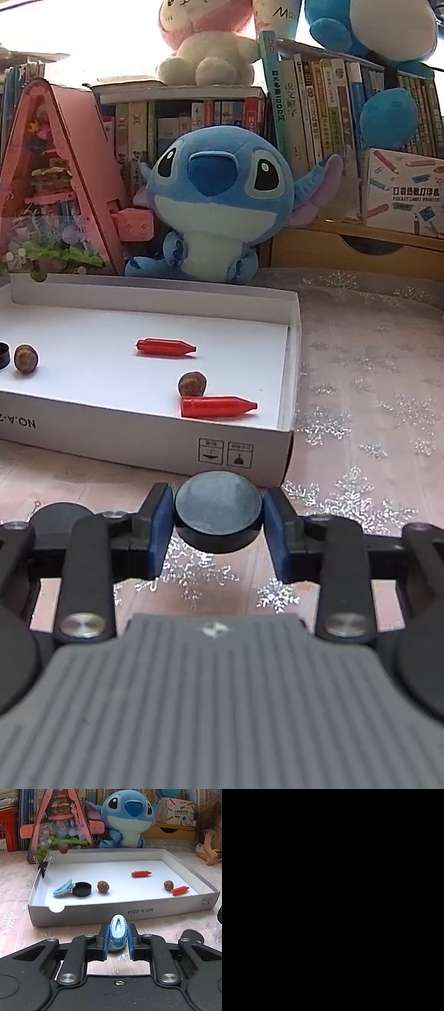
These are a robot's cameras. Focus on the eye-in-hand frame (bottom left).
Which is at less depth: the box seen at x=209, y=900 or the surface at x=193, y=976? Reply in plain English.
Of the box seen at x=209, y=900 and the surface at x=193, y=976, the one in front from the camera's view is the surface at x=193, y=976.
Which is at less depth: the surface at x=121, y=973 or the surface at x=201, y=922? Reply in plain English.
Of the surface at x=121, y=973 and the surface at x=201, y=922, the one in front from the camera's view is the surface at x=121, y=973.
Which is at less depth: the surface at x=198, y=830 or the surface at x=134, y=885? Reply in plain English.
Of the surface at x=198, y=830 and the surface at x=134, y=885, the one in front from the camera's view is the surface at x=134, y=885.
